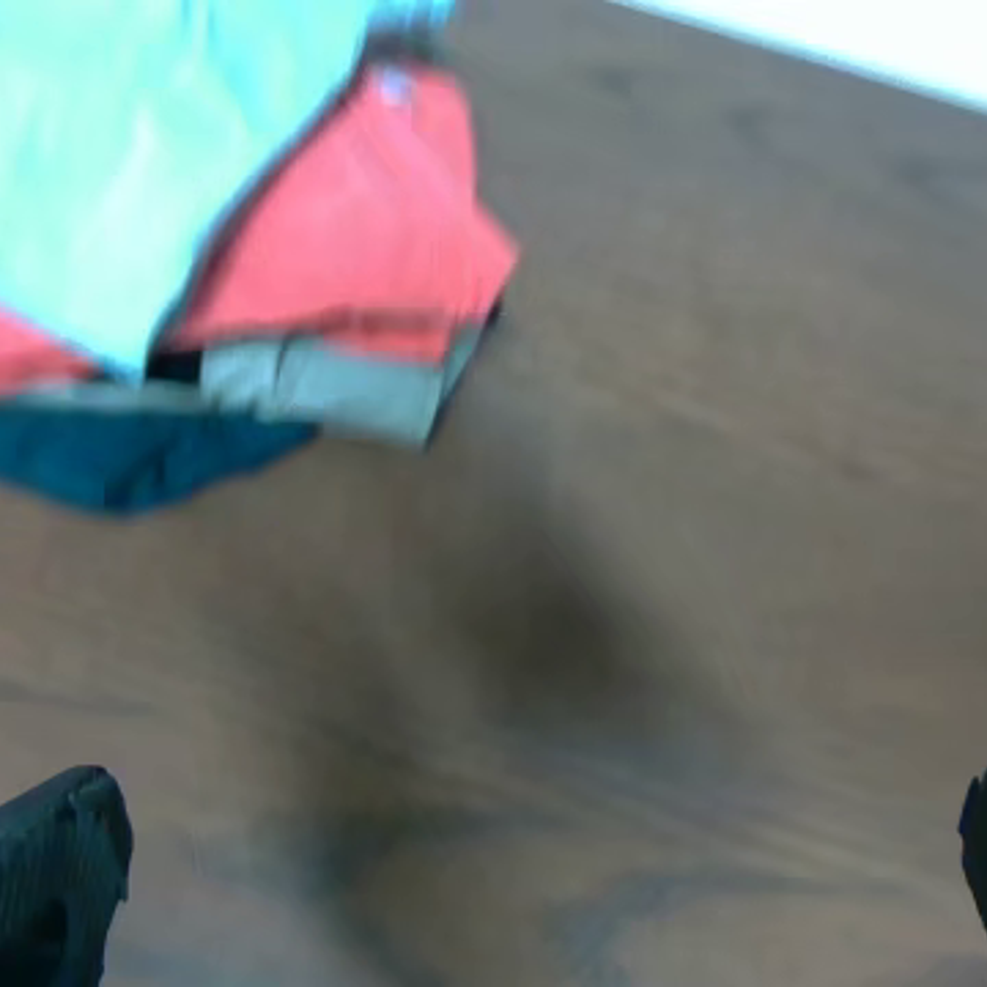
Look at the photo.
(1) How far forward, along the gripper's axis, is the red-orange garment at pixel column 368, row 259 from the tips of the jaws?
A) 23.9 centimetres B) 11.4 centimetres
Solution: A
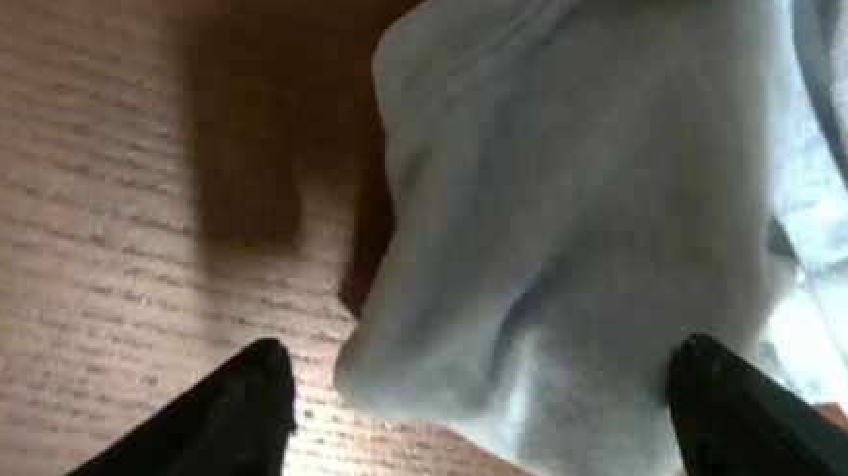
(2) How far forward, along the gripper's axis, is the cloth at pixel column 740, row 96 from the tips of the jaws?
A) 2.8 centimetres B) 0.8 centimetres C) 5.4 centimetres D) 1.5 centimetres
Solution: A
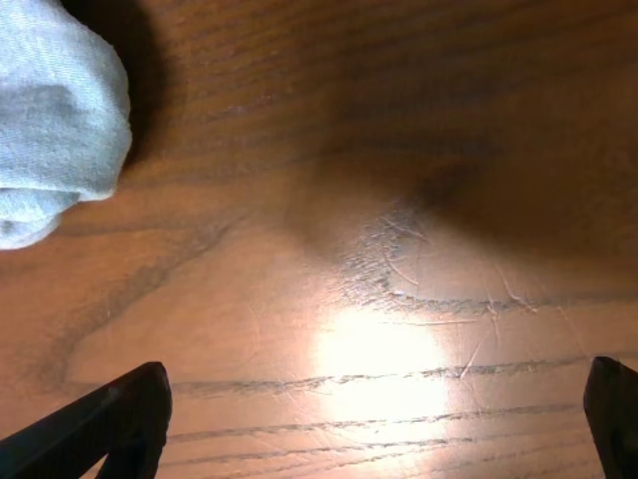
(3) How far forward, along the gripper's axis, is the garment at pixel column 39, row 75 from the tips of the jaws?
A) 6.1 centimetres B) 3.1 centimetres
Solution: A
